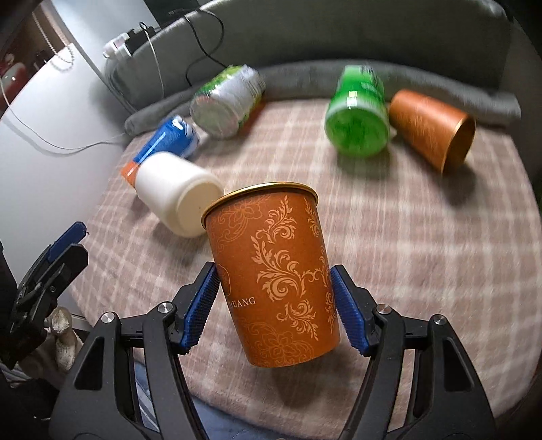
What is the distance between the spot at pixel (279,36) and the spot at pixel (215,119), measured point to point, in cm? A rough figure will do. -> 17 centimeters
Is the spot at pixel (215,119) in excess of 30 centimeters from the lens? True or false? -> False
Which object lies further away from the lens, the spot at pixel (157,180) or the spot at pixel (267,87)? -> The spot at pixel (267,87)
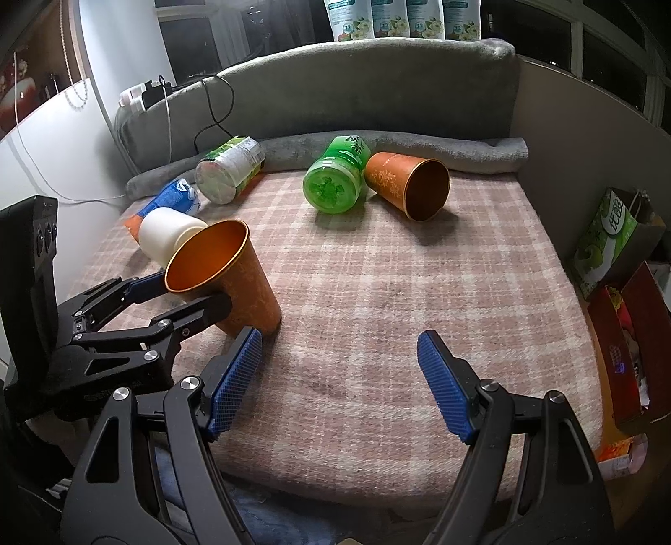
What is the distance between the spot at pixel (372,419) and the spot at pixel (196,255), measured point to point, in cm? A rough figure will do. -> 18 centimeters
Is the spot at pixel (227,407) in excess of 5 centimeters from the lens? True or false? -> True
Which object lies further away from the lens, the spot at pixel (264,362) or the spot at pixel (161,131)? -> The spot at pixel (161,131)
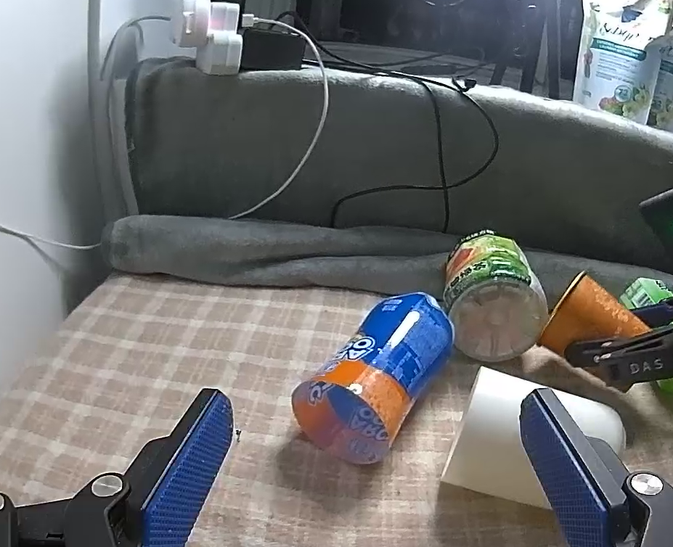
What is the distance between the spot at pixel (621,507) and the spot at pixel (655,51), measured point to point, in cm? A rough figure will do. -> 58 centimeters
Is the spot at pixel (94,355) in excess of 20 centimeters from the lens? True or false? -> True
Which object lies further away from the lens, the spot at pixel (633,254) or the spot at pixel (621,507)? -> The spot at pixel (633,254)
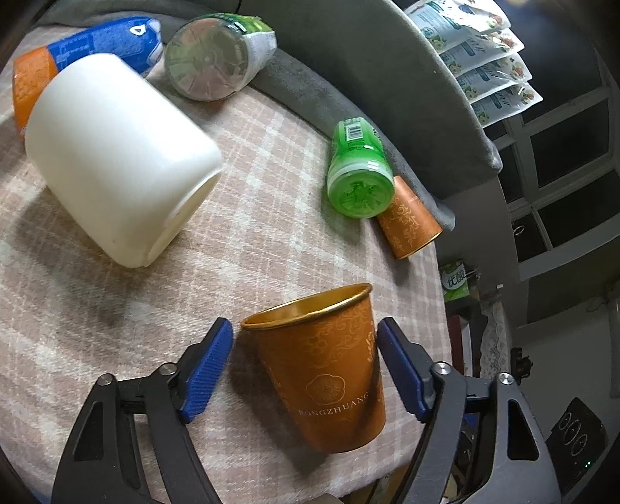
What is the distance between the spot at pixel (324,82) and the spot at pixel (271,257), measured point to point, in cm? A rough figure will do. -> 22 centimeters
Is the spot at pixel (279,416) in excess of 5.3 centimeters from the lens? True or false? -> True
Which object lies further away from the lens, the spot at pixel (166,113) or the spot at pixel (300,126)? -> The spot at pixel (300,126)
